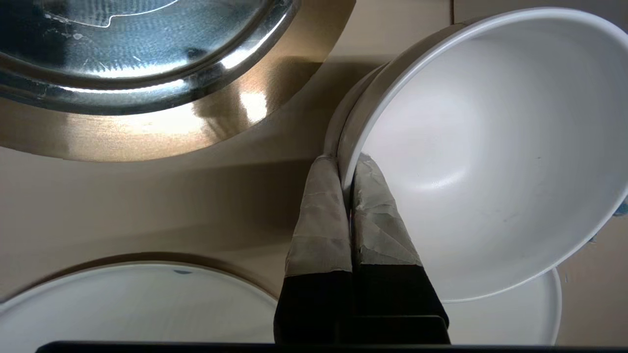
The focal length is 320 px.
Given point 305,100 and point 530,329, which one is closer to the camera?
point 305,100

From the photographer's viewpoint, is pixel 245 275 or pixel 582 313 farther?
pixel 582 313

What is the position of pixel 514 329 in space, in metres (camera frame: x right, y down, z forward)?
(0.191, 0.142, 0.300)

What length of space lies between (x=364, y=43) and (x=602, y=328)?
0.41 m

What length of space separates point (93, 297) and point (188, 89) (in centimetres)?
13.4

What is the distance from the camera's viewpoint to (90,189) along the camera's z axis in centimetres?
18.3

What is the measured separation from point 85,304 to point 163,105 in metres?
0.13

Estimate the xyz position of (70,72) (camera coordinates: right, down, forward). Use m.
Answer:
(-0.129, -0.057, 0.167)

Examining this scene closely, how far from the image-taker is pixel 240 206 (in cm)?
20.9

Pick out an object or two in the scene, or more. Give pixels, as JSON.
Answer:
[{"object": "top white bowl", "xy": [485, 147]}]

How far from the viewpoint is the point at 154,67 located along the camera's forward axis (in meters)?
0.18

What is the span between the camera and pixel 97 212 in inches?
7.32

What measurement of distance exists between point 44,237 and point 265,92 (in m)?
0.15

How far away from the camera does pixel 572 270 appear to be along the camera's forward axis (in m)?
0.32

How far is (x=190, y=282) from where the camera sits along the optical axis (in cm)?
20.2

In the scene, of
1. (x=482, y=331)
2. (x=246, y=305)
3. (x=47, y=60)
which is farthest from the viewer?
(x=482, y=331)

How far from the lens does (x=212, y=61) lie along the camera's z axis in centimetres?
18.6

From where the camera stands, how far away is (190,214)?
0.20 m
